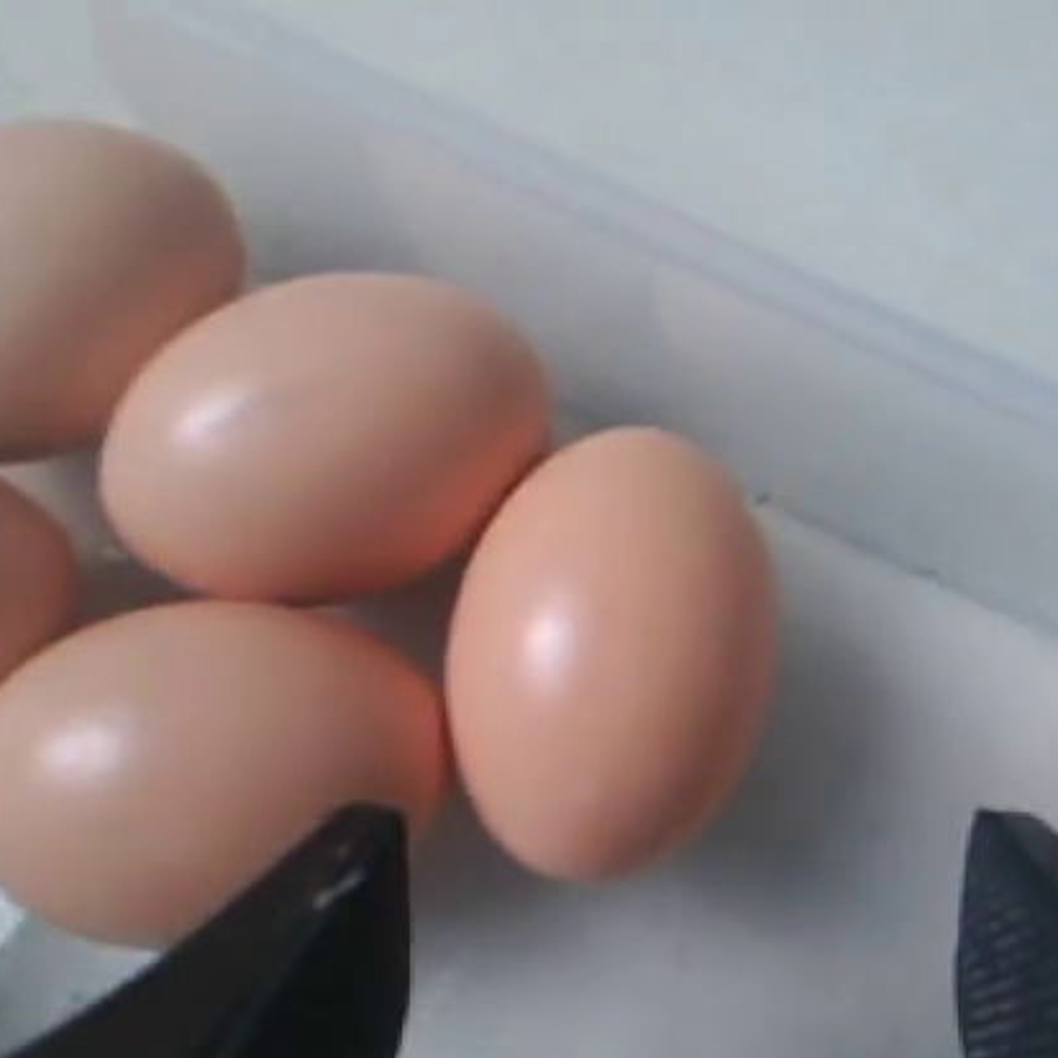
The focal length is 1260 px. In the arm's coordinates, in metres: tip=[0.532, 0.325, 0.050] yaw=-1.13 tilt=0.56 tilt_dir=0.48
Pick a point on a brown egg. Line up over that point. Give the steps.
Brown egg: pixel (175, 744)
Spot straight below the gripper: (696, 870)
Gap right in the picture ≈ -0.059 m
Gap up in the picture ≈ 0.016 m
Picture right, in the arm's axes = (cos(yaw), sin(yaw)) = (cos(-1.13), sin(-1.13)) = (0.427, -0.904)
Picture up, in the arm's axes = (-sin(yaw), cos(yaw)) = (0.904, 0.427)
Move = gap right × picture right + gap up × picture up = -0.059 × (0.427, -0.904) + 0.016 × (0.904, 0.427) = (-0.011, 0.060) m
Goal = tip + move = (0.532, 0.325) + (-0.011, 0.060) = (0.521, 0.385) m
Length of the move = √((-0.011)² + 0.060²) = 0.061 m
Lined up to begin with (within 0.02 m)? 0.061 ≥ 0.02, so no
